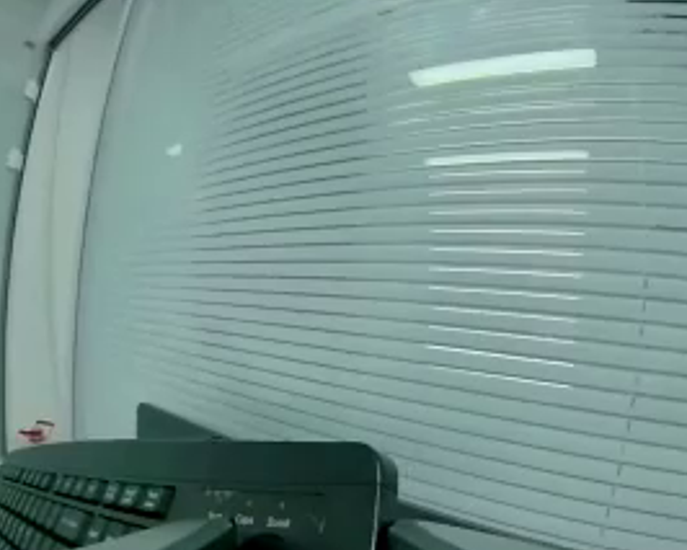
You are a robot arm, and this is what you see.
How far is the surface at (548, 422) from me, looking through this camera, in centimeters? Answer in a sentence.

The distance from the camera to the surface at (548, 422) is 31.4 centimeters.

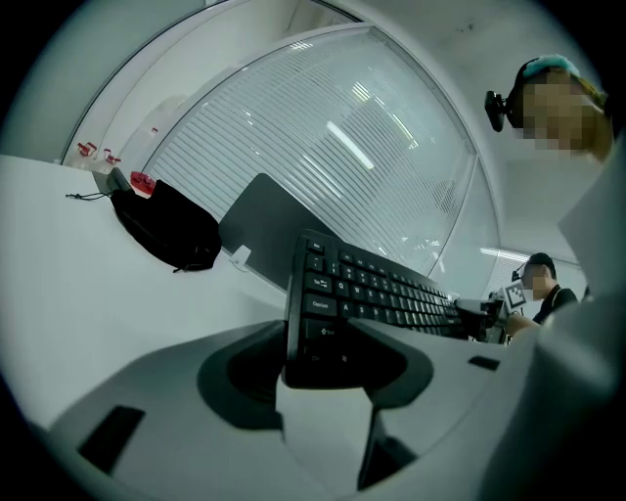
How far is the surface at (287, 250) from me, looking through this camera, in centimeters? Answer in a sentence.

The distance from the camera to the surface at (287, 250) is 41.2 centimeters.

